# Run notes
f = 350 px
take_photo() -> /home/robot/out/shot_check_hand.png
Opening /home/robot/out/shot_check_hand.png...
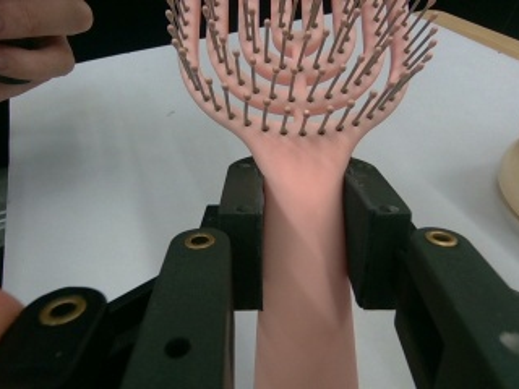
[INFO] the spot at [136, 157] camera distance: 278 millimeters.
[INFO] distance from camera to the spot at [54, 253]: 216 millimeters.
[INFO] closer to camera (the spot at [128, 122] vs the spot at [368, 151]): The spot at [368, 151].
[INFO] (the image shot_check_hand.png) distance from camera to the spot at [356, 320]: 176 millimeters.
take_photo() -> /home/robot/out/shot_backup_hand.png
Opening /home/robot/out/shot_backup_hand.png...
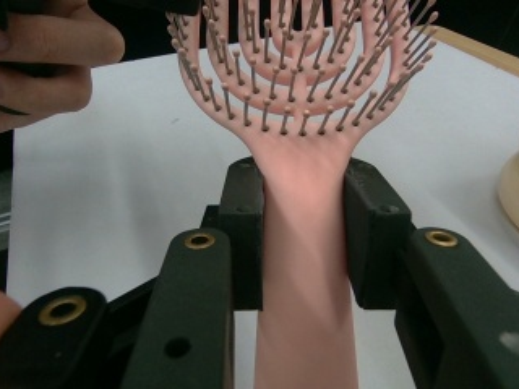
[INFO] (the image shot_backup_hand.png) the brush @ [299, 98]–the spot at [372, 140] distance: 218 millimeters.
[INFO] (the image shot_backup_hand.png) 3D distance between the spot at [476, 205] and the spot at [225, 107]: 214 millimeters.
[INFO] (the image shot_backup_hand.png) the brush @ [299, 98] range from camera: 97 millimeters.
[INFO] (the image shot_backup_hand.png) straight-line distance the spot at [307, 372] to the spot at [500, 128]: 313 millimeters.
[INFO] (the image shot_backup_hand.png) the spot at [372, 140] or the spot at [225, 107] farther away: The spot at [372, 140].
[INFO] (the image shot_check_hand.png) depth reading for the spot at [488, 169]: 250 millimeters.
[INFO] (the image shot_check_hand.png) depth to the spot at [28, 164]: 280 millimeters.
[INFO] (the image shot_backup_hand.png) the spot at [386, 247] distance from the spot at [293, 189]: 30 millimeters.
